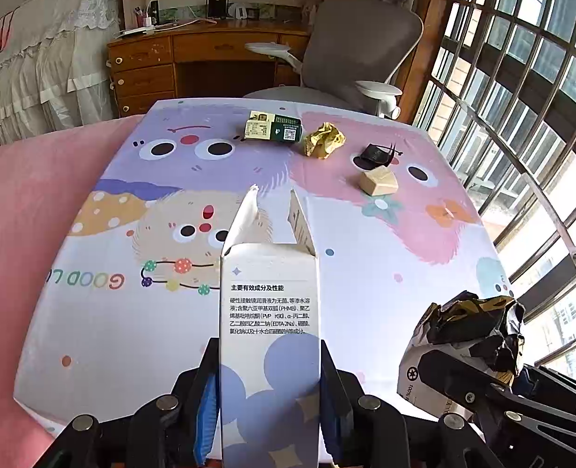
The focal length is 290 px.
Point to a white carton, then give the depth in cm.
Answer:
(270, 355), 9.1 cm

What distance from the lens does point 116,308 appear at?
11.37 inches

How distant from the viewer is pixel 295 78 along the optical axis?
149.7cm

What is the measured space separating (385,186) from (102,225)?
1.519 ft

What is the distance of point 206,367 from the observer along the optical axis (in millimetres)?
87

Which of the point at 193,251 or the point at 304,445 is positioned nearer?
the point at 304,445

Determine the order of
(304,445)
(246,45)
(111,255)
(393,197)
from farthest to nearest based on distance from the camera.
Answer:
(246,45)
(393,197)
(111,255)
(304,445)

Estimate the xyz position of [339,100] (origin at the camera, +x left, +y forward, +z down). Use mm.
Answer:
(-268, 1308, -663)

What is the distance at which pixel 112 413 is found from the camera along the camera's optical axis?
210 mm

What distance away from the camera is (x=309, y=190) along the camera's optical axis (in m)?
0.466

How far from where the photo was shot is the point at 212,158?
500 mm

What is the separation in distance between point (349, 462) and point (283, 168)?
18.64 inches

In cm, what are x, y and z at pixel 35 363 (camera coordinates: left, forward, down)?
(30.0, 21.7, 14.5)

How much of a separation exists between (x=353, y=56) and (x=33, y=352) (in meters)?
1.448

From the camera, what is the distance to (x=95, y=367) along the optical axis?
23.7 cm

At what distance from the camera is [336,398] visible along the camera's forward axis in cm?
7.6

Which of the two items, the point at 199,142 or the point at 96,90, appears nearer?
the point at 199,142

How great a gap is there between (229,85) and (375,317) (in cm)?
170.9
